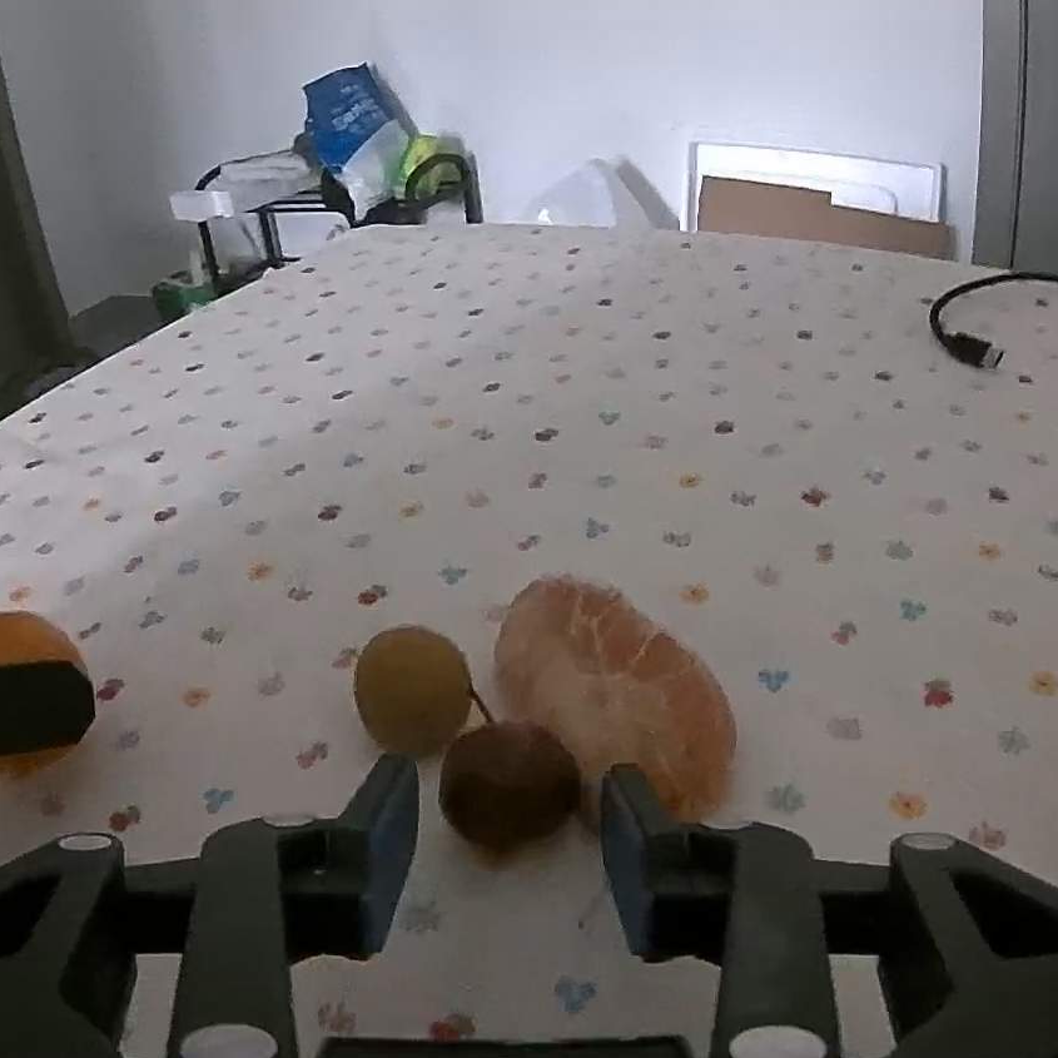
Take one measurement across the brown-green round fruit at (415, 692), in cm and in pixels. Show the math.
Physical size ≈ 2.4 cm
Endpoints: (354, 692), (471, 692)
Apparent size = 471 - 354 = 117 px
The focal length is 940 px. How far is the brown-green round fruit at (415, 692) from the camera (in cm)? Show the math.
Distance = focal length · physical size / apparent size = 940 · 2.4 / 117 = 19.3 cm
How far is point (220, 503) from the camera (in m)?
0.283
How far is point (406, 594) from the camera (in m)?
0.236
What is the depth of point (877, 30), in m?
1.249
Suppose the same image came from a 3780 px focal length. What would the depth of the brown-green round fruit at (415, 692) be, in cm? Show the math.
Distance = focal length · physical size / apparent size = 3780 · 2.4 / 117 = 77.5 cm
